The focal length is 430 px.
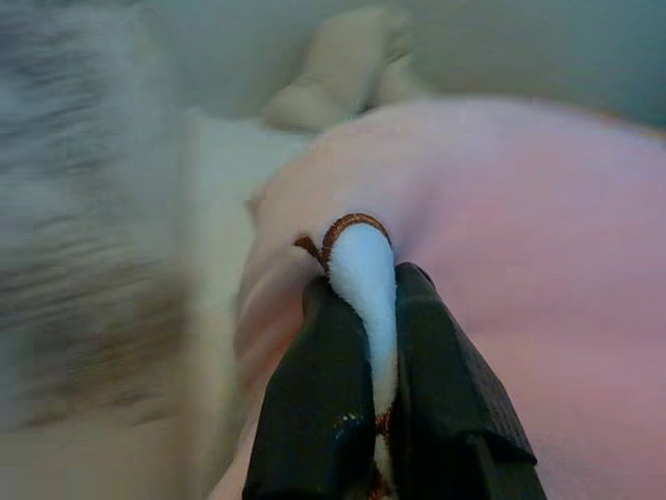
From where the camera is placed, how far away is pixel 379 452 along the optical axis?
0.064m

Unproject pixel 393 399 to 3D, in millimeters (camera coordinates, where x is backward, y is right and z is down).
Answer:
(-65, 9, 23)

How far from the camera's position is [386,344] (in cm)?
6.7

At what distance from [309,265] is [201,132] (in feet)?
2.860

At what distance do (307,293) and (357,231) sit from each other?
0.049ft

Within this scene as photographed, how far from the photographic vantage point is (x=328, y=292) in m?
0.076

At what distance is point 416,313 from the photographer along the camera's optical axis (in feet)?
0.232

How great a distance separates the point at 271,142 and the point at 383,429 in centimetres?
85.0

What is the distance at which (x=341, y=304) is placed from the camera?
0.073 m

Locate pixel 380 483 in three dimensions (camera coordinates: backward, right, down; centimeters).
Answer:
(-6.4, 0.7, 3.5)

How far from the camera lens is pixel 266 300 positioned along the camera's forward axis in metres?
0.108

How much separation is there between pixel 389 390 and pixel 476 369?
1.3 centimetres

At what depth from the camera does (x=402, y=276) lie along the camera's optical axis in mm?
82

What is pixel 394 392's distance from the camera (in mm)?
65

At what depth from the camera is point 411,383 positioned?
6.1cm

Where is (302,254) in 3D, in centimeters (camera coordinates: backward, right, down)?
(-8.8, -0.7, 0.1)
